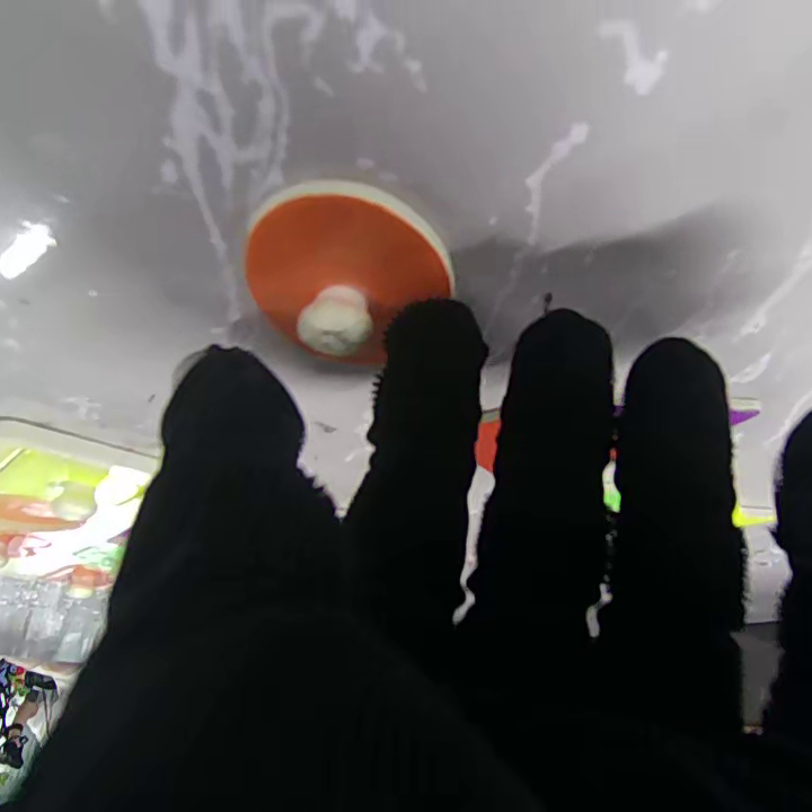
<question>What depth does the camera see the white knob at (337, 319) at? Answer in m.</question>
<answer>0.111m</answer>
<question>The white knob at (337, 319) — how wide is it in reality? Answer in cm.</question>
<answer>1.5cm</answer>
